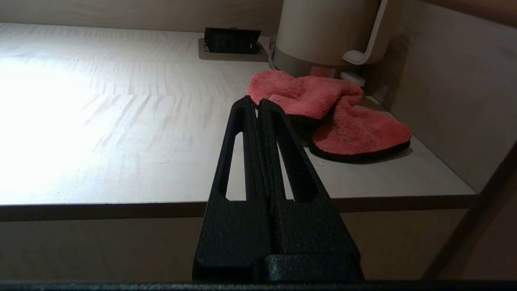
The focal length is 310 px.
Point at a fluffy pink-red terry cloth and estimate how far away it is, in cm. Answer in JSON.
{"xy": [358, 135], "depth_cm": 34.7}
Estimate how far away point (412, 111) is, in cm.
40.5
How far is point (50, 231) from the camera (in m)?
0.263
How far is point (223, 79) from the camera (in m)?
0.499
